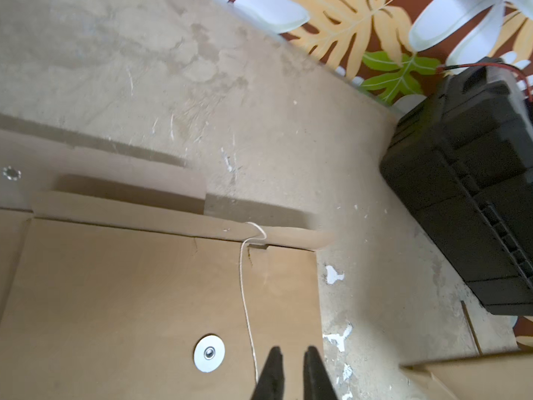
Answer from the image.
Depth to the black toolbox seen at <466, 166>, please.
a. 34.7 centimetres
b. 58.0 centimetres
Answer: a. 34.7 centimetres
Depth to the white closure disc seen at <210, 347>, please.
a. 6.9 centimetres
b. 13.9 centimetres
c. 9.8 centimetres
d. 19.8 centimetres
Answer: d. 19.8 centimetres
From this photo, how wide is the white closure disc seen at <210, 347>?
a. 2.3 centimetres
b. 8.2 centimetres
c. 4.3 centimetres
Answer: a. 2.3 centimetres
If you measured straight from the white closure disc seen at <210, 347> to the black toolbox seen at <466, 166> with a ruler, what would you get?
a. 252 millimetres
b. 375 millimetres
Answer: b. 375 millimetres
